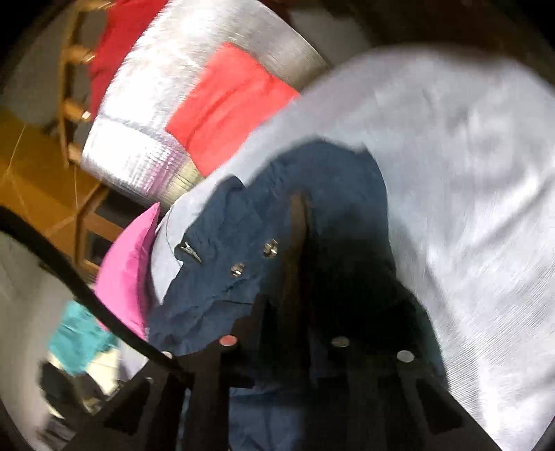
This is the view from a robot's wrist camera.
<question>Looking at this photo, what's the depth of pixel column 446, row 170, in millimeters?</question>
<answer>approximately 124 millimeters</answer>
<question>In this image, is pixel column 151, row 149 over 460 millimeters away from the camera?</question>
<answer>yes</answer>
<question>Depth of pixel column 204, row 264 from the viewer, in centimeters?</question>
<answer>approximately 30.5 centimeters</answer>
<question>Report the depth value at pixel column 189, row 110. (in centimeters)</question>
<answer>approximately 58.9 centimeters</answer>
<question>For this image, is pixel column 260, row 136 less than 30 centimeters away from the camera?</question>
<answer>no</answer>
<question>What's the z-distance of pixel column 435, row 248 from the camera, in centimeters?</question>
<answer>approximately 11.7 centimeters</answer>
